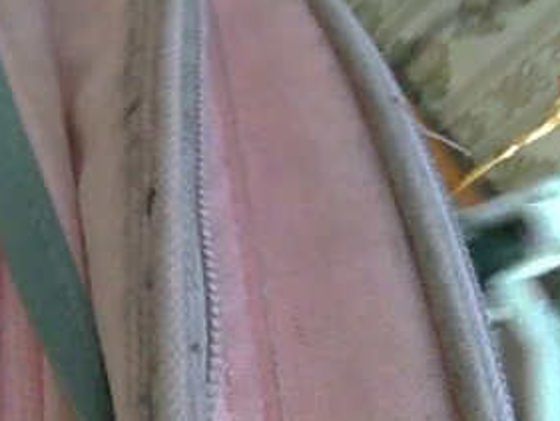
What distance separates the spot at (395, 50) from the camera?
a. 75.7 centimetres
b. 124.1 centimetres
c. 28.2 centimetres
d. 46.2 centimetres
a
Of the spot at (307, 250) and the spot at (154, 294), which one is farther from the camera?
a. the spot at (154, 294)
b. the spot at (307, 250)
b
Please verify whether the lens is less than 7 centimetres from the spot at (453, 356).
a. No
b. Yes
a
camera to the spot at (309, 276) distance pls
a. 5.2 centimetres
b. 24.4 centimetres
c. 52.7 centimetres
d. 11.3 centimetres
d
Which is the closer of the two, the spot at (168, 258) or the spot at (379, 298)?
a. the spot at (168, 258)
b. the spot at (379, 298)
a
How far is the spot at (168, 258) away from the spot at (395, 50)?
a. 70.0 centimetres
b. 38.9 centimetres
a
How far are the spot at (154, 294) and the spot at (453, 356) from each other?
a. 2.1 centimetres
b. 4.5 centimetres
b
